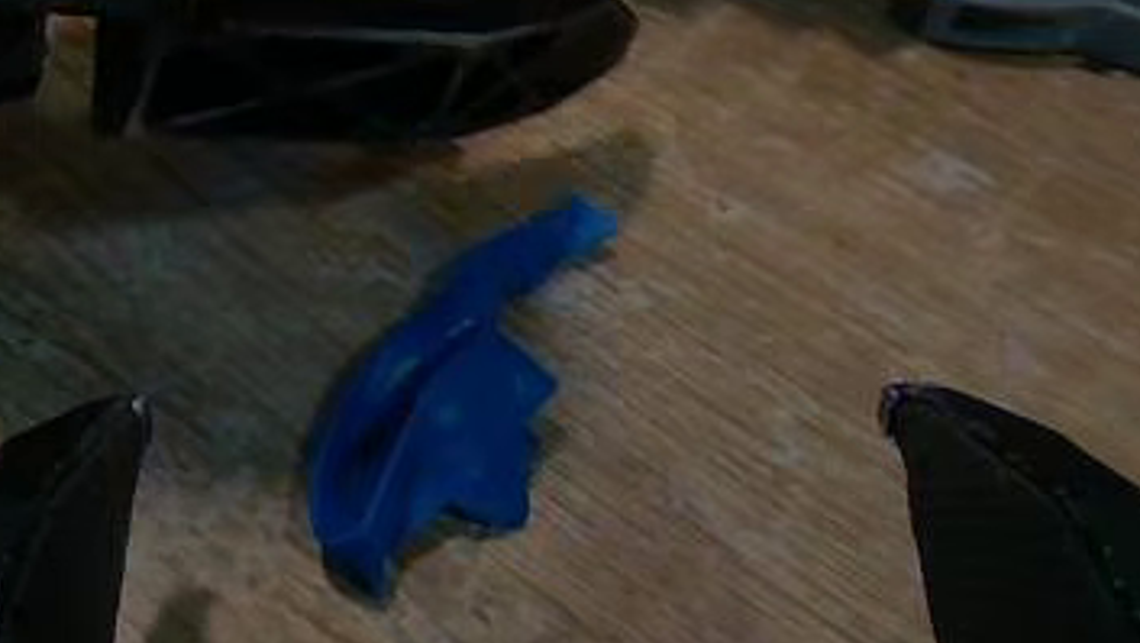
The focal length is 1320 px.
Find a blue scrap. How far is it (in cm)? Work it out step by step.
Position in the image: (427, 441)
Endpoints: (362, 361), (535, 415)
Apparent size = √((535 - 362)² + (415 - 361)²) = 181 px
Actual size ≈ 2.1 cm
Depth = focal length × actual size / apparent size = 1320 × 2.1 / 181 = 15.3 cm
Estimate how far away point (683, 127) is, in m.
0.204
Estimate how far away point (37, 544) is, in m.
0.083
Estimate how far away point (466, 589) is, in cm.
14.0
